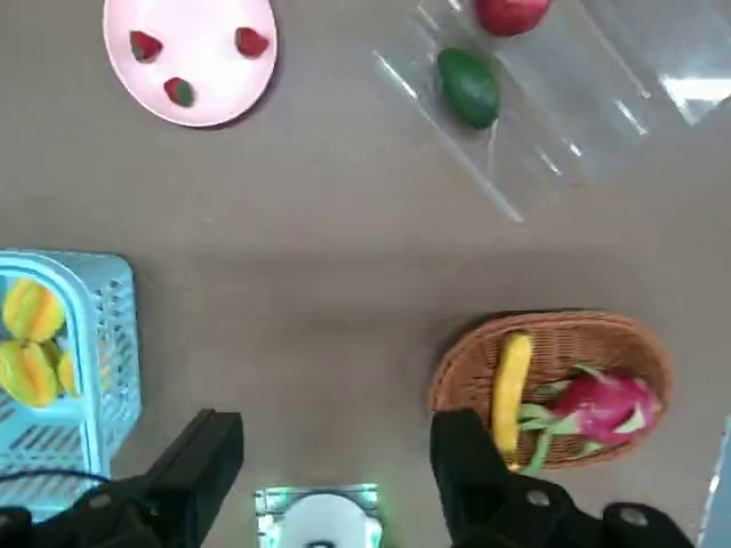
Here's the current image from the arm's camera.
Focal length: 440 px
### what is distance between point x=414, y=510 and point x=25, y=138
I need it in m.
0.785m

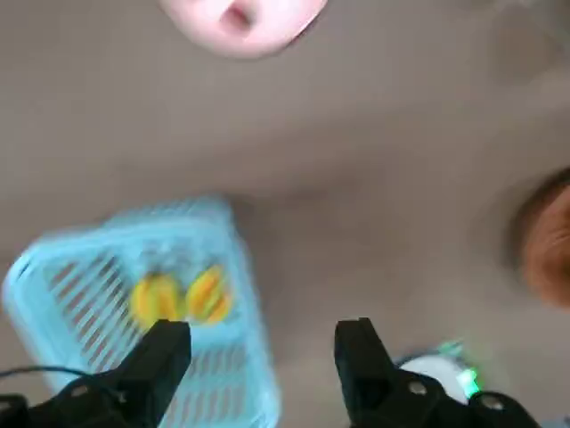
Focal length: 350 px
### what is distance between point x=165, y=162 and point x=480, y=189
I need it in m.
0.464m

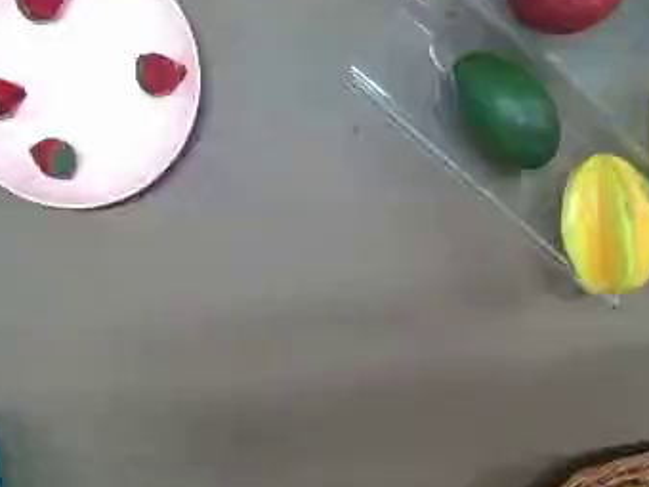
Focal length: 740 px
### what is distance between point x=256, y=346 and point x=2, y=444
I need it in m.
0.235m

